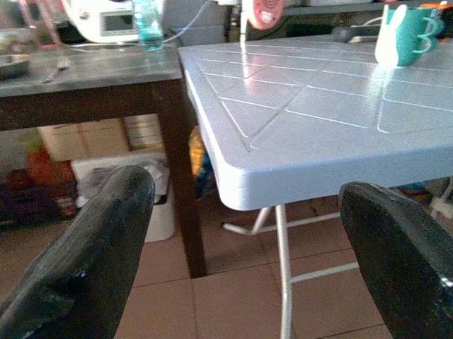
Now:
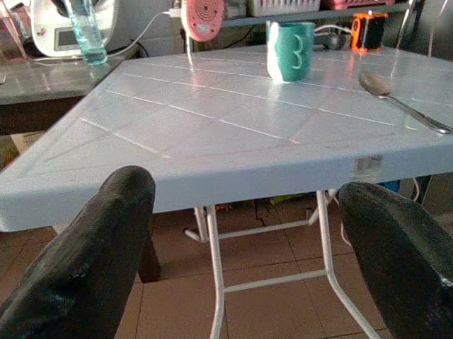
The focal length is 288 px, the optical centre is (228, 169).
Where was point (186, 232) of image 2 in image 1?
[225, 225]
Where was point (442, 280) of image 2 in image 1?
on the gripper
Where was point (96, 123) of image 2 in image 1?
[246, 102]
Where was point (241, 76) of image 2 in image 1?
[340, 62]
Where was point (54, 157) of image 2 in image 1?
[251, 133]
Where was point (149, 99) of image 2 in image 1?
[270, 81]
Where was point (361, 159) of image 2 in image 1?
out of view
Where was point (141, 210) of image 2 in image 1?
on the gripper
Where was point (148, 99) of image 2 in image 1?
[269, 81]
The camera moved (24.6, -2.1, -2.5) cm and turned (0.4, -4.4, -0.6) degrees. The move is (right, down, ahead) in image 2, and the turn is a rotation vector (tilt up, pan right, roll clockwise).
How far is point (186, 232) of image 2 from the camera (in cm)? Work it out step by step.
In image 1: (225, 225)
Lens distortion: small
Without the rotation = (225, 225) rotated by (-0.4, 4.4, 0.6) degrees = (247, 227)
Disparity in x = 247 − 186 = 61 px
Pixels from centre = 247 − 228 = 19 px
Depth = (focal length × move right − pixels from centre × move ahead) / disparity = (288 × 24.6 − 19 × (-2.5)) / 61 = (7084.8 − (-47.5)) / 61 = 7132.3 / 61 = 116.9 cm
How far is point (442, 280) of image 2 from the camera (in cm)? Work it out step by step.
In image 1: it moves with the camera, so can't triangulate
Depth by eye ≈ 5.7 cm
